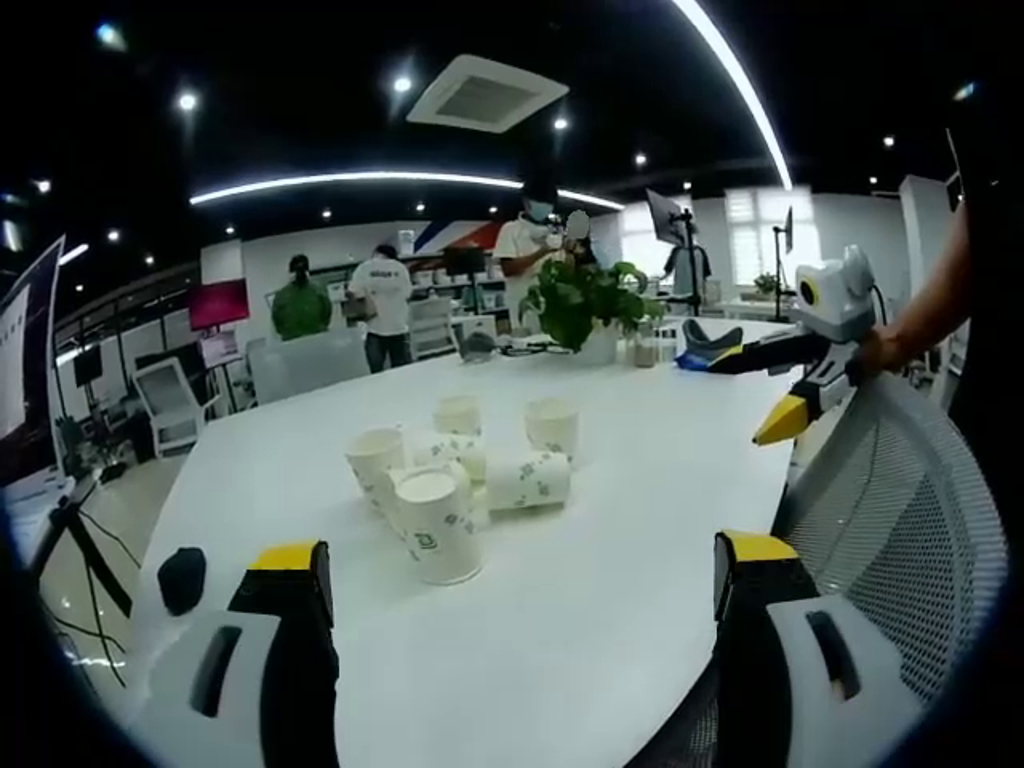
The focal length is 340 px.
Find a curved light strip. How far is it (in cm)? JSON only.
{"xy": [357, 175], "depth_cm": 313.4}
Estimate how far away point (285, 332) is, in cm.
200.7
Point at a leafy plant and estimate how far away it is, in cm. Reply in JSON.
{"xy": [573, 296], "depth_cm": 83.0}
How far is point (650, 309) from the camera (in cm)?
84.5
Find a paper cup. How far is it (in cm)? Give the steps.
Position in the image: (532, 479)
Opposite edges: (487, 484), (570, 475)
Span in pixels = sqrt((570 - 487)**2 + (484 - 475)**2) = 83 px
Real span ~ 8.4 cm
Depth = focal length * real span / span in pixels = 340 * 8.4 / 83 = 34.4 cm
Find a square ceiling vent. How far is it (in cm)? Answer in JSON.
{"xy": [482, 95], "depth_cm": 185.8}
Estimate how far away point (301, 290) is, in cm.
201.9
